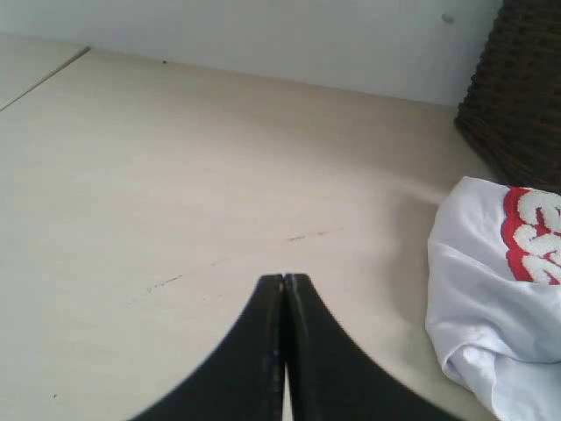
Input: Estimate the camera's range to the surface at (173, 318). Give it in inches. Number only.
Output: 12.0
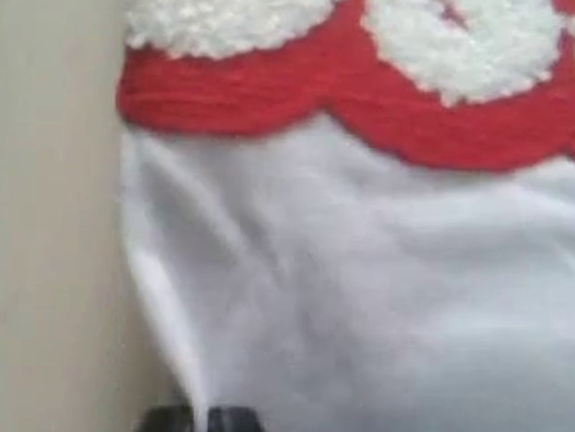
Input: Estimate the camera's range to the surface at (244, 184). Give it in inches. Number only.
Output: 6.1
